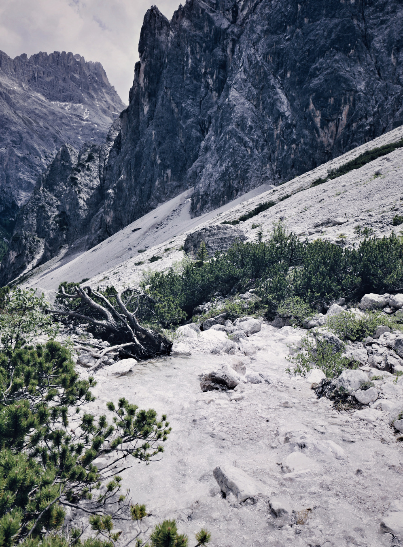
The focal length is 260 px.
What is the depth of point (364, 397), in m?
4.453
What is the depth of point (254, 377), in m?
5.918
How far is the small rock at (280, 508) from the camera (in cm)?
275.0
